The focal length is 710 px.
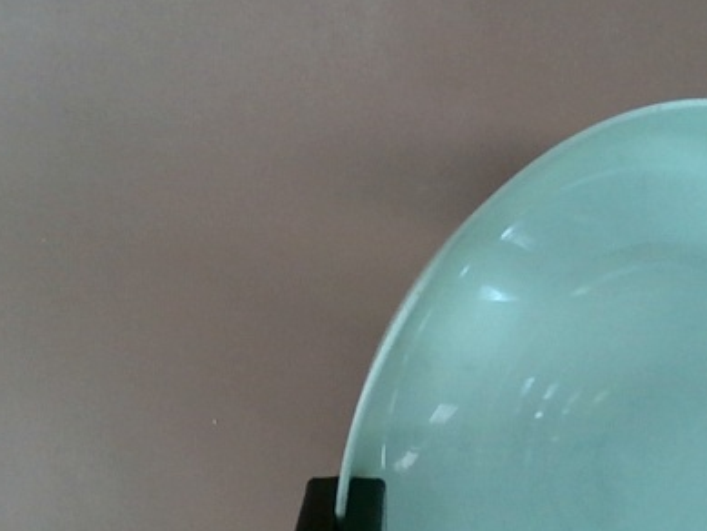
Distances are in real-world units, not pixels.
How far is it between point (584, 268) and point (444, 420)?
47mm

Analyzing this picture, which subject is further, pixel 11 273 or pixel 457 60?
pixel 11 273

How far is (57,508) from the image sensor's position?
0.637 metres

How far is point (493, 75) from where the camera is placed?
0.300m

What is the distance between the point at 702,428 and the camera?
17.3cm

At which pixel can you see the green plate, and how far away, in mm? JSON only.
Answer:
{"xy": [658, 390], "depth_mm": 169}

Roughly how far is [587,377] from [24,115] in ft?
1.690

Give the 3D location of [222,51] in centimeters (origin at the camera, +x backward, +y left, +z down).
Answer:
(-40.2, 7.4, -12.2)

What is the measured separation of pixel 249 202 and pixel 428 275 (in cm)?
27.5

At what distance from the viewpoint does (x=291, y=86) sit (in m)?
0.375

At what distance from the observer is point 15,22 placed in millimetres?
537

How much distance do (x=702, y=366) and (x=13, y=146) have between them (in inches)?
21.60

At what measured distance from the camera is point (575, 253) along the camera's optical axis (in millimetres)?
157

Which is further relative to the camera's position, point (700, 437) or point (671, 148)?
point (700, 437)

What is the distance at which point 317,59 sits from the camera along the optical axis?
360mm

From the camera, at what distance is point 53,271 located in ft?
1.855

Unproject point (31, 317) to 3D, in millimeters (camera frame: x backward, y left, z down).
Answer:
(-601, 267, 43)

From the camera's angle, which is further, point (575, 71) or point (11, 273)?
point (11, 273)
